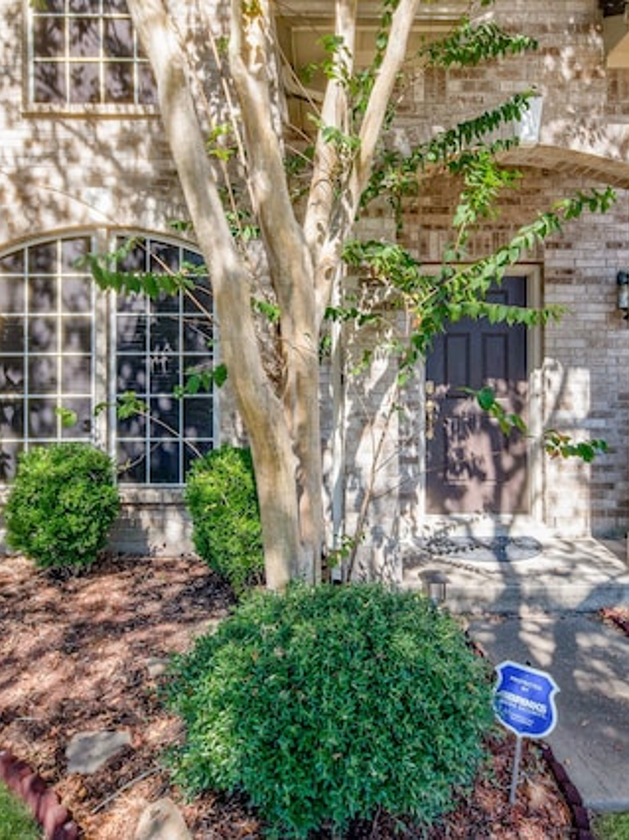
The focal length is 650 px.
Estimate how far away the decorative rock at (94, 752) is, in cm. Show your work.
Edges: (65, 751), (131, 745)
Real size ~ 28.8 cm
Size in pixels = sqrt((131 - 65)**2 + (751 - 745)**2) = 66 px
Distance from the camera = focal length * real size / size in pixels = 650 * 28.8 / 66 = 283.6 cm
